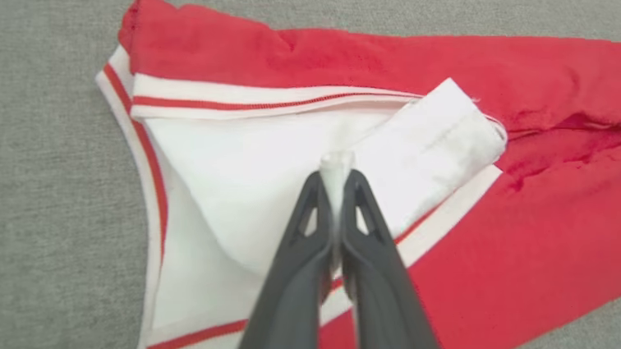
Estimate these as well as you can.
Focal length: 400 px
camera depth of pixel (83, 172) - 16.0 centimetres
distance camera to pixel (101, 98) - 17.4 centimetres
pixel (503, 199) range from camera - 18.3 centimetres
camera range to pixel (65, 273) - 14.6 centimetres
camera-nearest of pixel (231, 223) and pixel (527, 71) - Pixel (231, 223)
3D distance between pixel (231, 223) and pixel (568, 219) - 16.2 centimetres
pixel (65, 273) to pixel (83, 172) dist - 3.7 centimetres
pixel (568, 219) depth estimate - 19.0 centimetres
